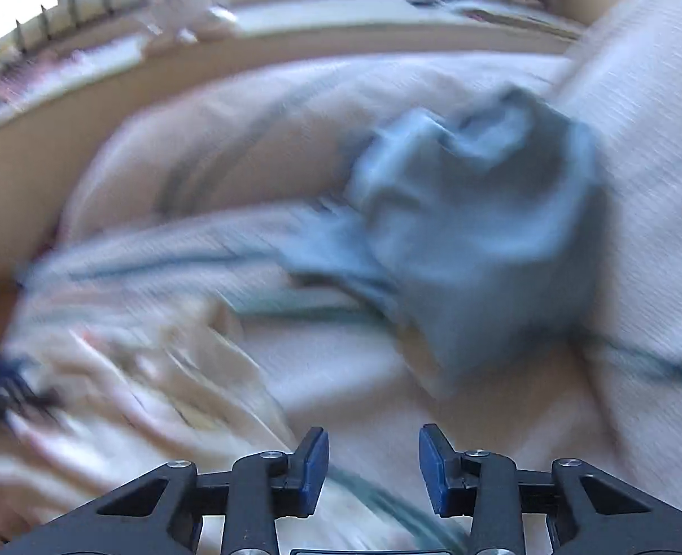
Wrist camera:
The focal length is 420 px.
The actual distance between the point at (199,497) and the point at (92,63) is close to 45.8 inches.
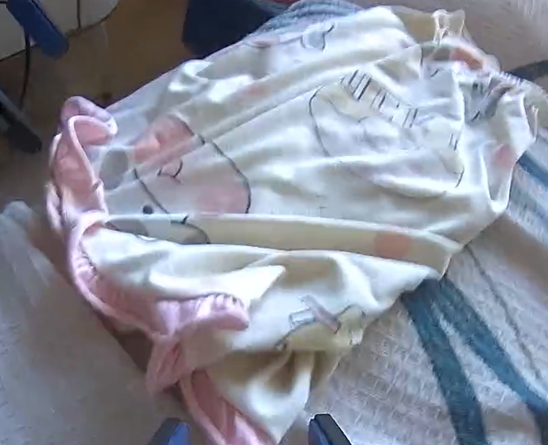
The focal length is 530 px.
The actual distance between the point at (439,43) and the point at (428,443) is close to 11.0 inches.
